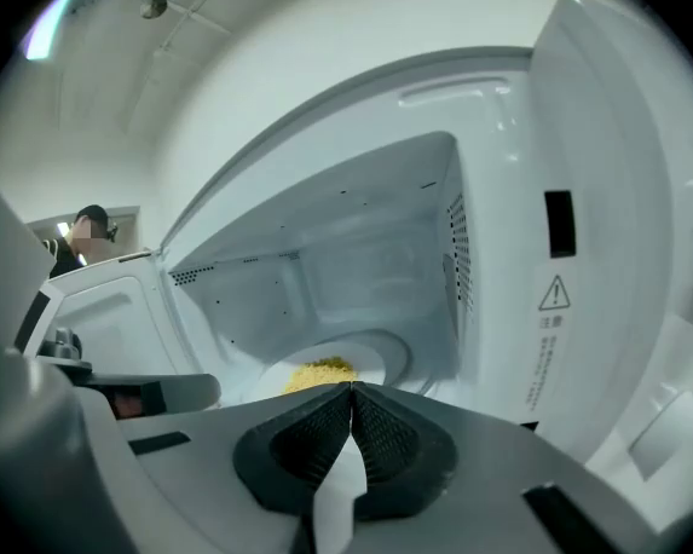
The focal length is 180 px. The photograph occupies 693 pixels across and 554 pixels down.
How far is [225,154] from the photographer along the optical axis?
8.4 cm

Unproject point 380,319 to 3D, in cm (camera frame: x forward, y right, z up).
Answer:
(34.9, 6.7, -8.5)

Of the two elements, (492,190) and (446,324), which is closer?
(492,190)

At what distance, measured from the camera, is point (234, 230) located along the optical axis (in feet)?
0.379

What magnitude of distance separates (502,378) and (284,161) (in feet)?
0.442

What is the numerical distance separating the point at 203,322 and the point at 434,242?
0.365m

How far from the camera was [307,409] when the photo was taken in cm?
6.6

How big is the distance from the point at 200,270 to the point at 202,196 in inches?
5.81

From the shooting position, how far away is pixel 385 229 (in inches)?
12.44

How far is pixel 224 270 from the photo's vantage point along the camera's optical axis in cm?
24.5

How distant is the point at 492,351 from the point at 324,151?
10.4 centimetres

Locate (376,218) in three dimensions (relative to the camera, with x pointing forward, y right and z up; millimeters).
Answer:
(275, 46, 91)

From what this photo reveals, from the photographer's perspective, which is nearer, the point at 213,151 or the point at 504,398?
the point at 504,398

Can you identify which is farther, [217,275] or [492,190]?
[217,275]

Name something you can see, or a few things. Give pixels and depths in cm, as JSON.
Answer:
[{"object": "food", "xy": [321, 371], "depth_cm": 19.9}]

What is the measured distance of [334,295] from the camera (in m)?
0.402

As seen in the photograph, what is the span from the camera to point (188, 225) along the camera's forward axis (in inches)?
4.82

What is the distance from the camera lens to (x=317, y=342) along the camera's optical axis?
1.040ft
